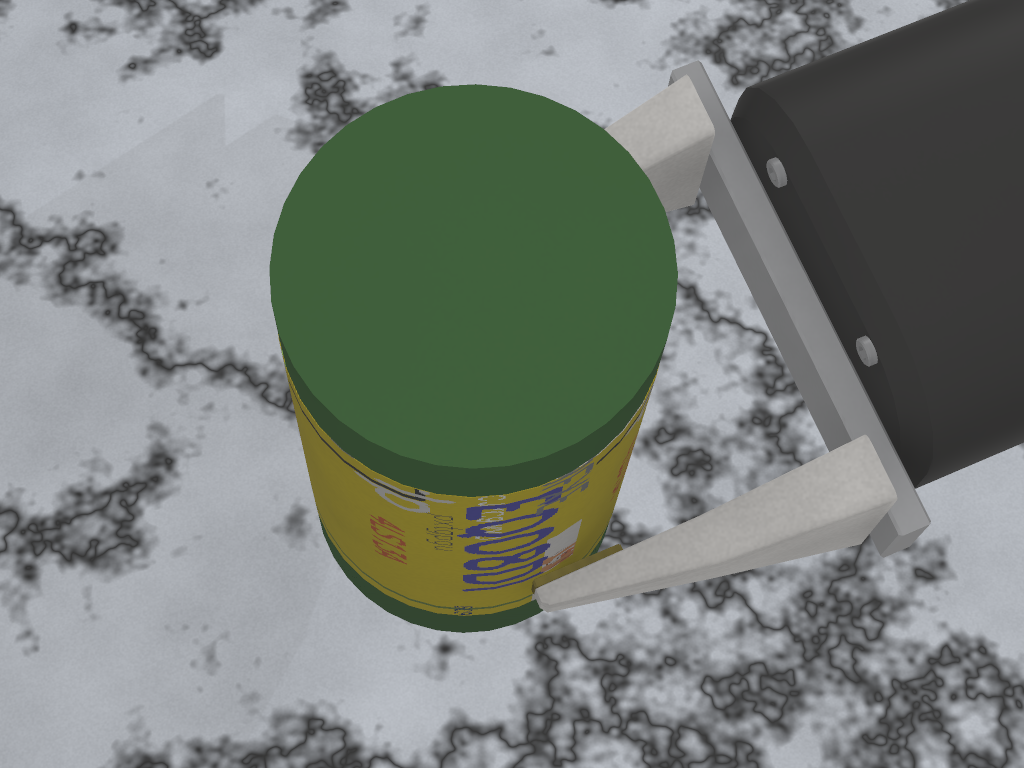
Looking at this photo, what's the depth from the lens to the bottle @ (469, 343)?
28.7 centimeters.
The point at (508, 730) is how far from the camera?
54.4 centimeters.
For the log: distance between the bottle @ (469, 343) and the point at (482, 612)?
9.8 centimeters.
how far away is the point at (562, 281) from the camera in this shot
29.0 centimeters.
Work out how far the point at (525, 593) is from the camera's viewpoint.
36.7 centimeters.
